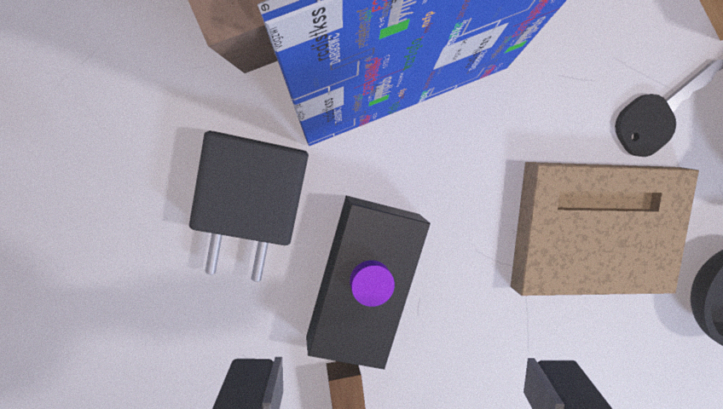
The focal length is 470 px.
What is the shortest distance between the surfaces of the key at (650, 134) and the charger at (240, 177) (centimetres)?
14.3

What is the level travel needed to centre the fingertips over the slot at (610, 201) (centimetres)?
11.7

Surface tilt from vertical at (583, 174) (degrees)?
90

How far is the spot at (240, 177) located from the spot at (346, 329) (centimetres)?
7.7

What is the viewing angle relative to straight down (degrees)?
15

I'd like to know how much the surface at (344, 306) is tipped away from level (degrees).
0

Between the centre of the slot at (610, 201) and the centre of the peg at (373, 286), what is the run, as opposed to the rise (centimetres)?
11.6

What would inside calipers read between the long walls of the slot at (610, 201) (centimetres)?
0.9

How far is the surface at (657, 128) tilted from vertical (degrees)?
90

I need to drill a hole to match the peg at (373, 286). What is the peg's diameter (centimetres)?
1.7

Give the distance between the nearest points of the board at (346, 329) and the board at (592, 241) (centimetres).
4.8

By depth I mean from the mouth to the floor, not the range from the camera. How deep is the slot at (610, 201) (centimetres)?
0.6

